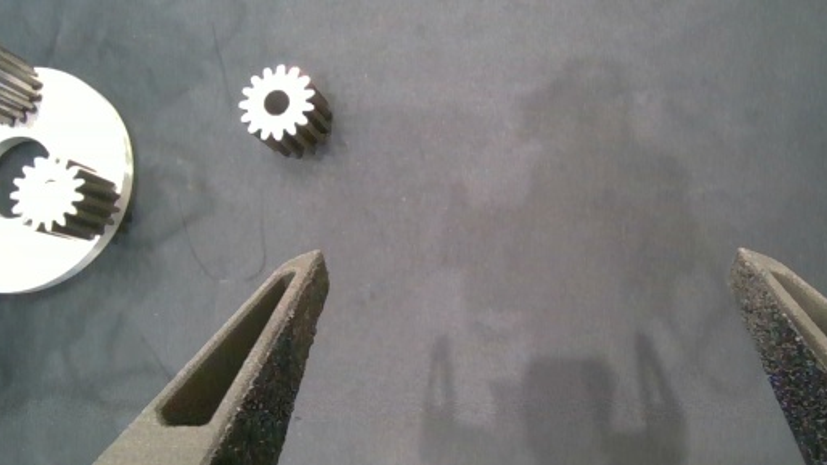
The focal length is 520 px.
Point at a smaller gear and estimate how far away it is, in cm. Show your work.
Location: (63, 198)
Endpoints: (57, 234), (74, 163)
Apparent size = √((74 − 57)² + (234 − 163)²) = 73 px
Physical size ≈ 3.9 cm
Depth = focal length × physical size ÷ apparent size = 520 × 3.9 ÷ 73 = 27.8 cm
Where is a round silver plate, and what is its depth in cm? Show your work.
Location: (28, 259)
Endpoints: (45, 68), (45, 287)
Apparent size = 287 − 68 = 219 px
Physical size ≈ 13.1 cm
Depth = focal length × physical size ÷ apparent size = 520 × 13.1 ÷ 219 = 31.1 cm
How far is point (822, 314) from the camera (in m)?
0.099
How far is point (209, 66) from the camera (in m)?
0.313
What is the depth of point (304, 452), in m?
0.279
